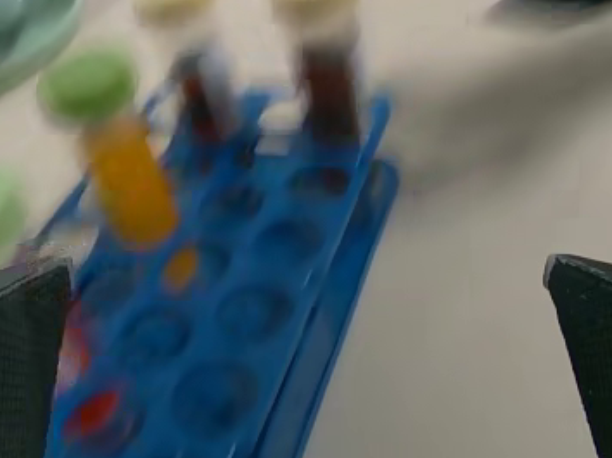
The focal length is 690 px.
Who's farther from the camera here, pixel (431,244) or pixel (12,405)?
Looks like pixel (431,244).

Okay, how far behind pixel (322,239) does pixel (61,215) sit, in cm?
9.0cm farther.

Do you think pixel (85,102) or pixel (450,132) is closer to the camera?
Looks like pixel (85,102).

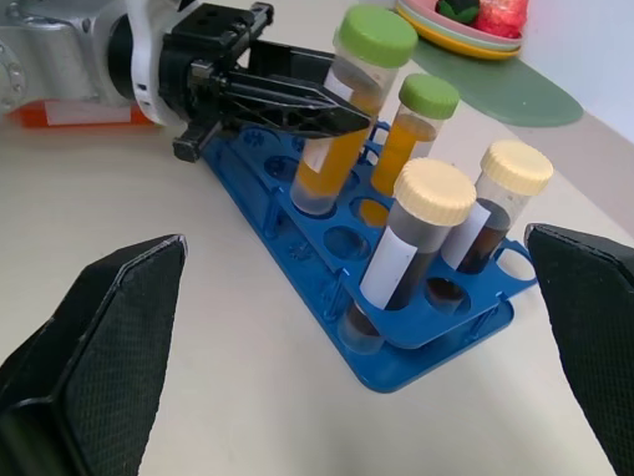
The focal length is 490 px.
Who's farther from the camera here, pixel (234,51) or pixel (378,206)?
Looks like pixel (378,206).

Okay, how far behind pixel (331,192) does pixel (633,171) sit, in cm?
29.2cm farther.

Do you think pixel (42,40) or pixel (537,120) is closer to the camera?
Looks like pixel (42,40).

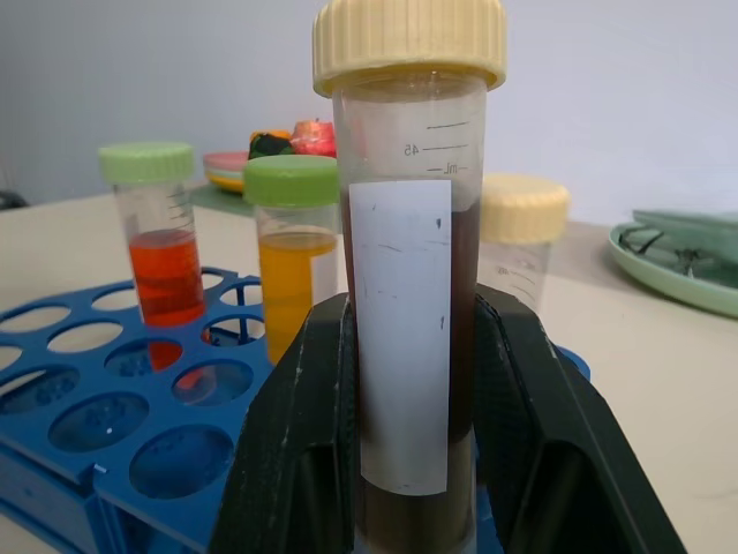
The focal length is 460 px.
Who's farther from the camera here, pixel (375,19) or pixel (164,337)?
Looks like pixel (164,337).

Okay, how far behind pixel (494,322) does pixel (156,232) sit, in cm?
10.0cm farther.

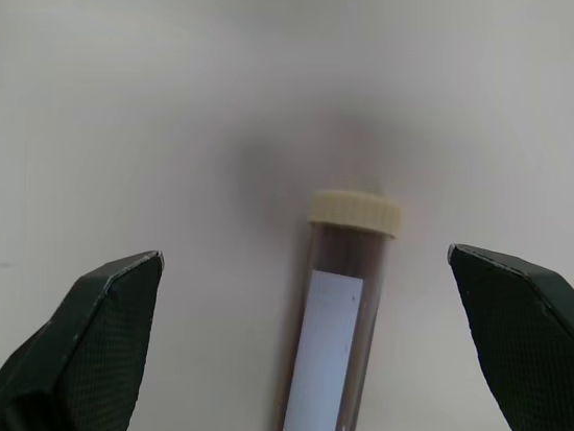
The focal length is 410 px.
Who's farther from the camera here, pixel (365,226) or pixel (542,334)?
Looks like pixel (365,226).

